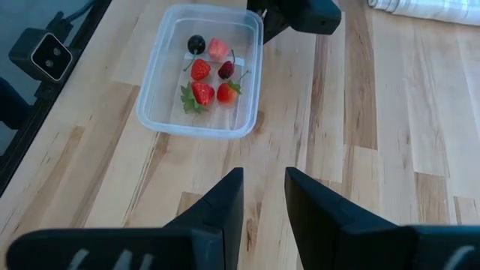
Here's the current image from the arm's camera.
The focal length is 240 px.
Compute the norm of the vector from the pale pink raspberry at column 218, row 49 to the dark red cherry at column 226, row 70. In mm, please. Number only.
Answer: 36
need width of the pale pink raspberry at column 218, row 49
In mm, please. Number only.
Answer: 28
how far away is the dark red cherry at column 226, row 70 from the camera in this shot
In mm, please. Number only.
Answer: 305
